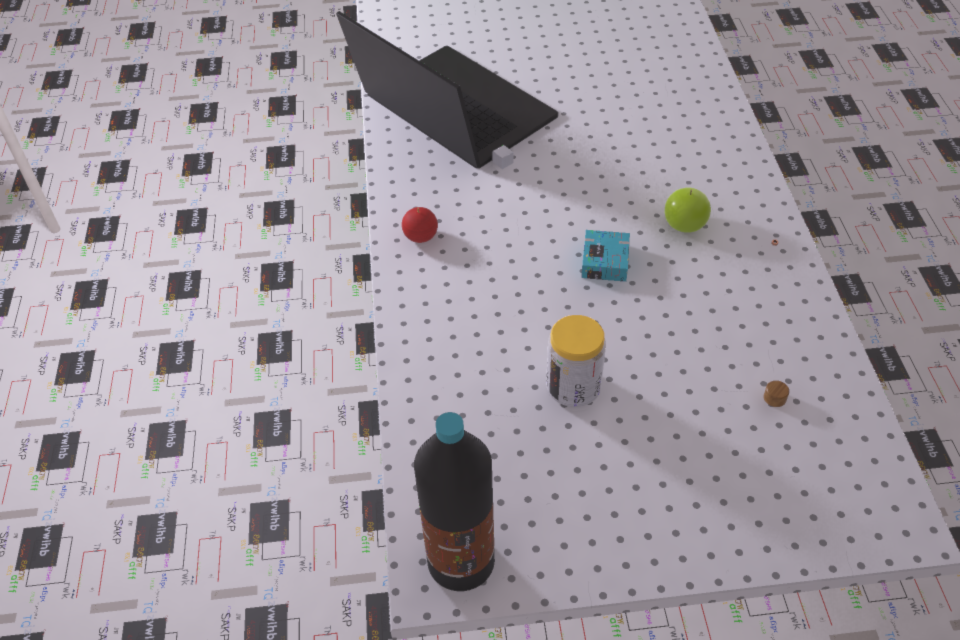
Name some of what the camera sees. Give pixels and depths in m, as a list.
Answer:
- cube [503, 157]: 1.760 m
- laptop [442, 98]: 1.677 m

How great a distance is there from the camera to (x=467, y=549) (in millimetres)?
1173

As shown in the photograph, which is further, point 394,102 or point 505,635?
point 505,635

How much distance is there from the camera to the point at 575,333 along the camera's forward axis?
1368 millimetres

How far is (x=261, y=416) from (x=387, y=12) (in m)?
0.971

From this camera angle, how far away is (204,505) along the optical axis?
86.19 inches

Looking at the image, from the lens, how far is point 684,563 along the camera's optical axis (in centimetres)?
127.2

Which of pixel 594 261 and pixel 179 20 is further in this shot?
pixel 179 20

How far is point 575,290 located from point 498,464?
13.73 inches

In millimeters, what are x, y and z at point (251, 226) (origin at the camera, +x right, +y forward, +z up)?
(-640, 2765, 262)

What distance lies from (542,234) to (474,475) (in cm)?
67.9

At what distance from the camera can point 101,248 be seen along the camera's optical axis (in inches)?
107.20

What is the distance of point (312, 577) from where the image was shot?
6.794 feet

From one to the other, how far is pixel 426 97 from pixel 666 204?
1.497 ft

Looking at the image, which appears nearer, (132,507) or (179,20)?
(132,507)

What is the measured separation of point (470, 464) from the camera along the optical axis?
1.072 meters

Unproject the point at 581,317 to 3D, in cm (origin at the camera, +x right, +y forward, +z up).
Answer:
(14.3, 138.7, 0.4)

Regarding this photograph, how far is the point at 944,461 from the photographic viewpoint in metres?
2.216
